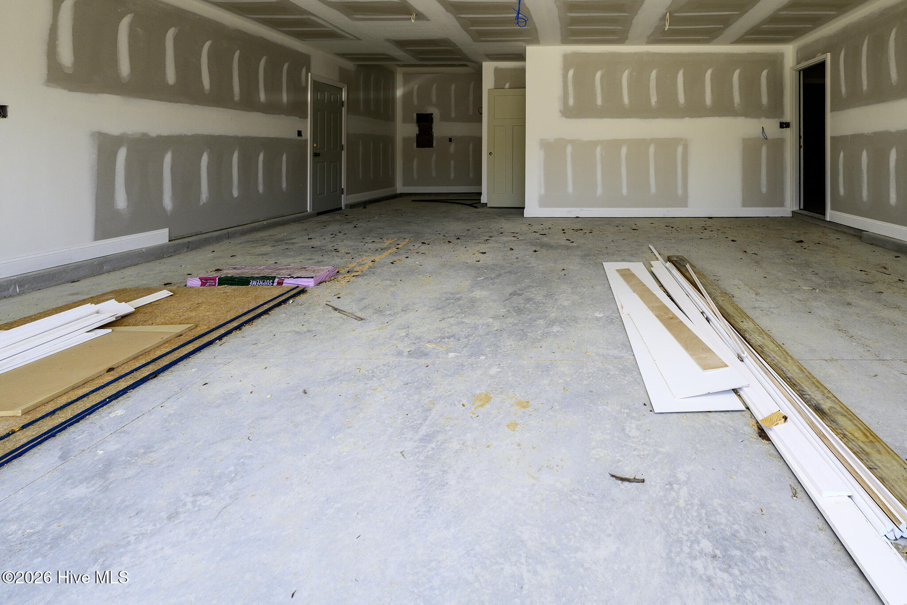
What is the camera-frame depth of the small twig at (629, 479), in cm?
112.0
